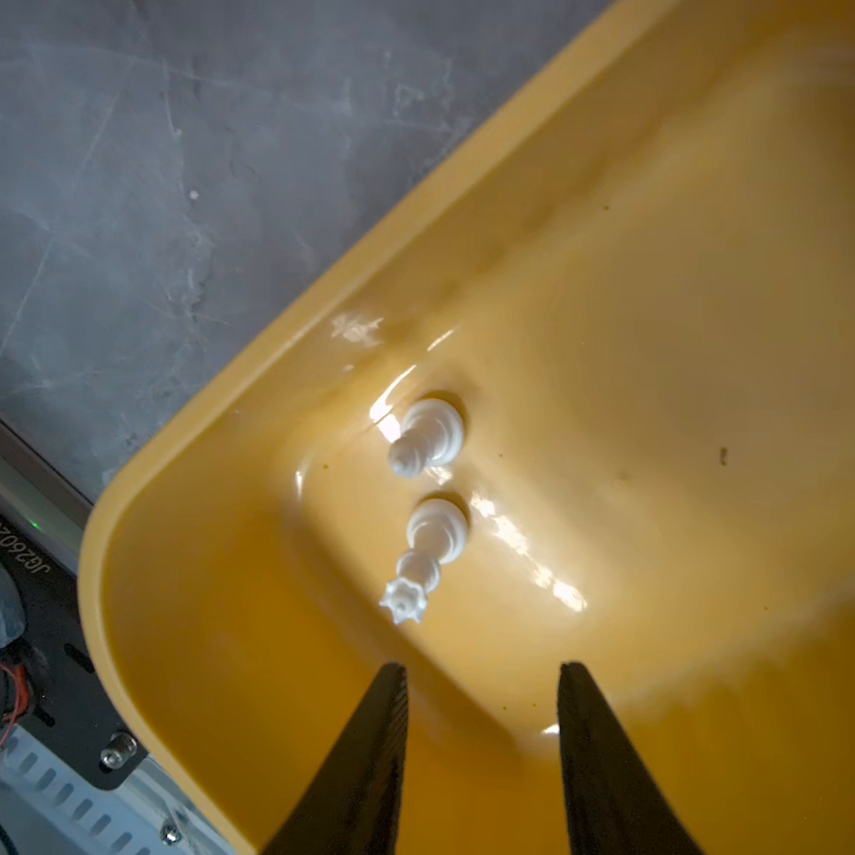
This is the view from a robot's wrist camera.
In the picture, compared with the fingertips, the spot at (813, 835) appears lower.
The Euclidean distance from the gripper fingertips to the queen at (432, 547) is 2.0 inches.
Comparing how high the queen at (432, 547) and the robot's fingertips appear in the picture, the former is higher.
